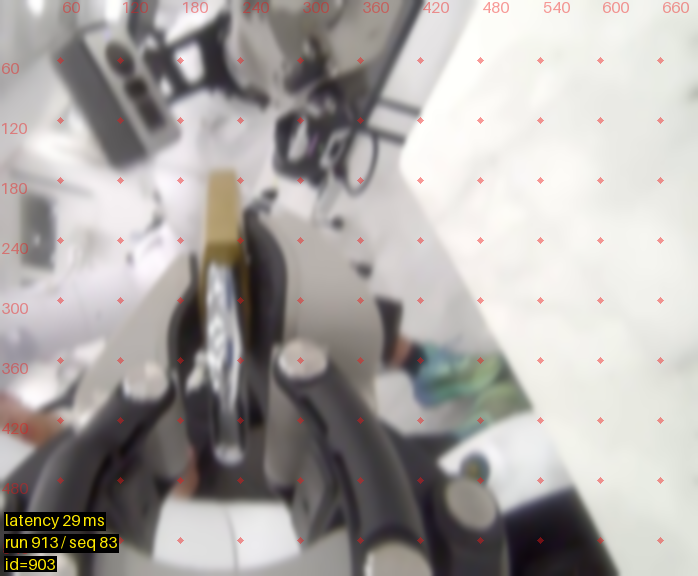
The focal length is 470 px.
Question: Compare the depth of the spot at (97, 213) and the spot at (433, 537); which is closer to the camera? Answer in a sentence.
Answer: The spot at (433, 537) sits closer.

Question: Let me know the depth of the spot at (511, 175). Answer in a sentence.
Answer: It's roughly 42.2 centimeters from the lens.

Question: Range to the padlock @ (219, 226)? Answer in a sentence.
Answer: It's about 11.3 centimeters away.

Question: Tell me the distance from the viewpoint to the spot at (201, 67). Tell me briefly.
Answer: Looks like 26.5 centimeters.

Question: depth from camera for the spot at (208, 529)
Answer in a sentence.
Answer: It's roughly 41.3 centimeters from the lens.

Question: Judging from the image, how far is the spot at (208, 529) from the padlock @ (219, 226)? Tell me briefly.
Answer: Estimated: 39.3 centimeters.

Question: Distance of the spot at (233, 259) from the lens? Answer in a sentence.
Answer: I'd estimate 11.0 centimeters.

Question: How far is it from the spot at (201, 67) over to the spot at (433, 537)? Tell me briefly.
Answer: About 27.3 centimeters apart.

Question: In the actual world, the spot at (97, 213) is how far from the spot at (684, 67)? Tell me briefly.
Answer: Best guess: 534.6 centimeters.

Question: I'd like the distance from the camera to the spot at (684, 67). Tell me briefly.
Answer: About 29.8 centimeters from the camera.

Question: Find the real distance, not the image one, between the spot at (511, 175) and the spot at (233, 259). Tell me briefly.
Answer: Estimated: 36.0 centimeters.

